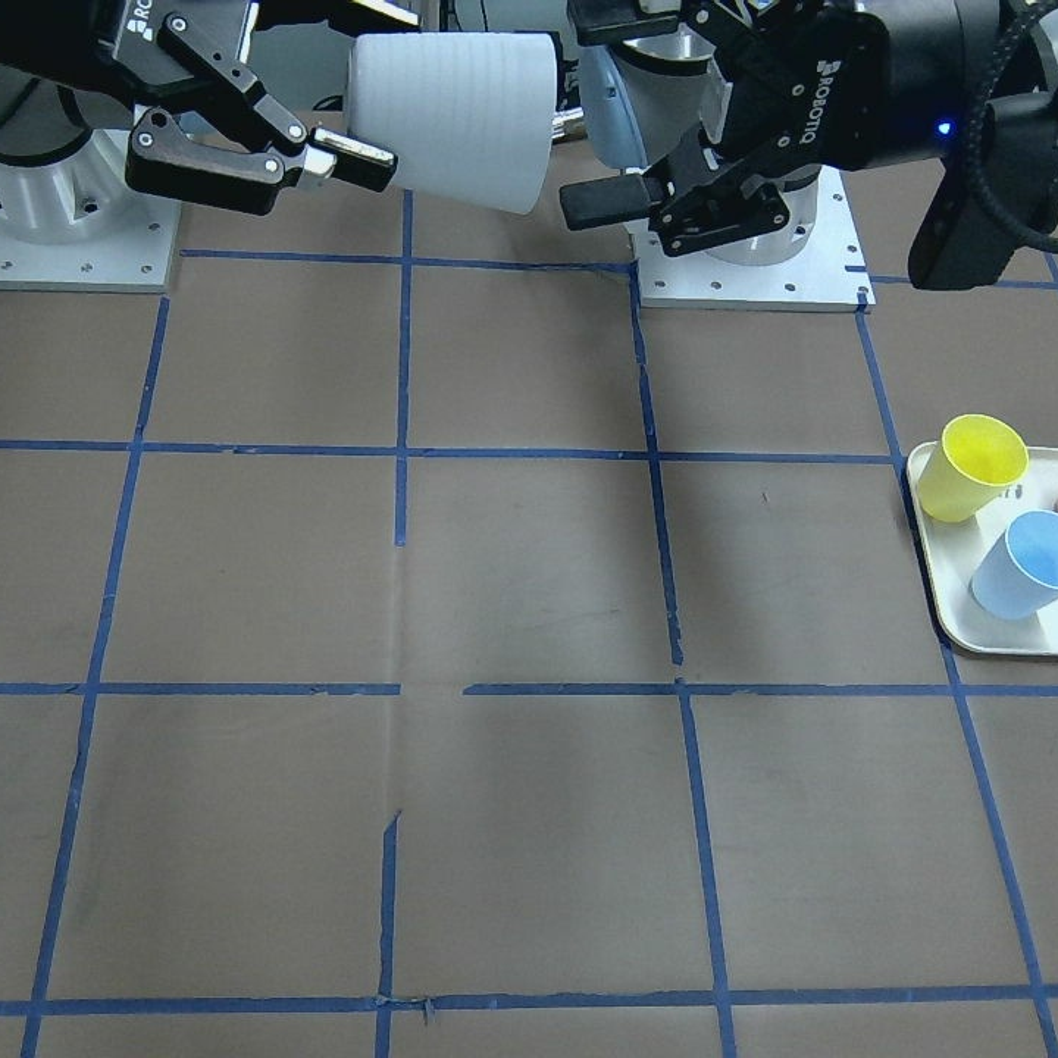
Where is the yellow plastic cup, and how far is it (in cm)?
(974, 460), 94.6 cm
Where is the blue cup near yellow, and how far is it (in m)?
(1041, 554), 0.898 m
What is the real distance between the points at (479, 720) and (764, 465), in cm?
37.8
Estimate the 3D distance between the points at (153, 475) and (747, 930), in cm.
63.9
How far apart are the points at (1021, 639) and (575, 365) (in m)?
0.48
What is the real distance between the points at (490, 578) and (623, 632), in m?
0.13
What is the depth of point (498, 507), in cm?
94.3
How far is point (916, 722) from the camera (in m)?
0.86
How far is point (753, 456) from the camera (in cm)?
98.7
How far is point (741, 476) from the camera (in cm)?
97.7
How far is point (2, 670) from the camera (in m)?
0.84
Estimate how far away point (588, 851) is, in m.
0.80
